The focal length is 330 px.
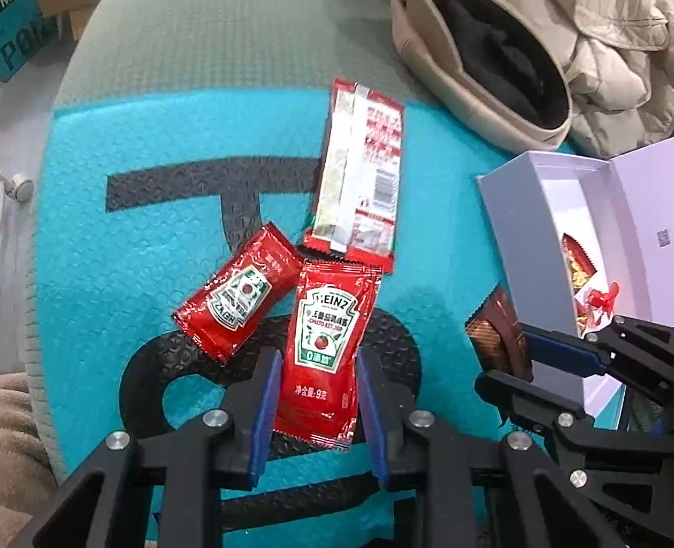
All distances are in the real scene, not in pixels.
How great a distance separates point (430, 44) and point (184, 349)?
345 mm

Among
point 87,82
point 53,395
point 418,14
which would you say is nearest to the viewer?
point 53,395

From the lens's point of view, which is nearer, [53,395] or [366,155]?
[53,395]

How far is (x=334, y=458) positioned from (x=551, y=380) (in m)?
0.197

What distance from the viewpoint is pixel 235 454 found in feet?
0.227

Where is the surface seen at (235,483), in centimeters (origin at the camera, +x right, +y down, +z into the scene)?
(-2.4, 5.1, 6.6)

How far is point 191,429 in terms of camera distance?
0.233 ft

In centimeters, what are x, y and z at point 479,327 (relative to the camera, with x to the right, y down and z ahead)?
(7.6, 2.8, 16.2)

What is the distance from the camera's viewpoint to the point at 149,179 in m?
0.191

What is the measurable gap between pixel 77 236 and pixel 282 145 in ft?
0.532

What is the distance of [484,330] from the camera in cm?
16.2

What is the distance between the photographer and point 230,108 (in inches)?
8.63

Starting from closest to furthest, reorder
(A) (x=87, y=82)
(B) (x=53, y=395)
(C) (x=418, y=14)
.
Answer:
(B) (x=53, y=395) < (A) (x=87, y=82) < (C) (x=418, y=14)

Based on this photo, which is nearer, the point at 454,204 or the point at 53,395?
the point at 53,395

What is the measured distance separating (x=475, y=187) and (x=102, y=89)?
346mm

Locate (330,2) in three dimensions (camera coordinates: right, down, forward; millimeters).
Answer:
(-4, -313, 285)

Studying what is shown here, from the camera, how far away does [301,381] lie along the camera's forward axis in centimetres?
12.3

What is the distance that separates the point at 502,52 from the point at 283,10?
25.9 centimetres

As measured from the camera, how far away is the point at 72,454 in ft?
0.460

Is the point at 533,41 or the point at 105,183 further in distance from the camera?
the point at 533,41

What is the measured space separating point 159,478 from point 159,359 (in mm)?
129

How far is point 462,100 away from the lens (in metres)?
0.283

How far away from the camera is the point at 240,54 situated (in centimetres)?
23.2
